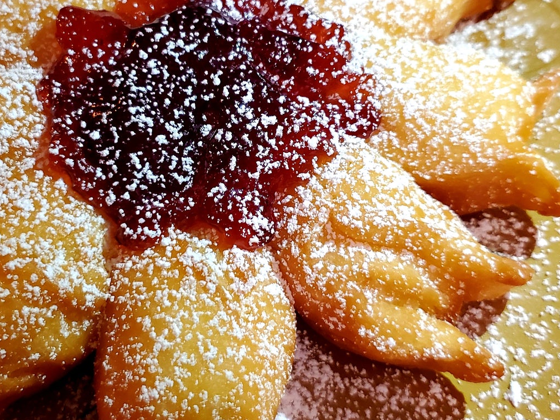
- Estimate depth: the jam dollop seen at (199, 102).
- The jam dollop seen at (199, 102) sits 12.7 cm from the camera.
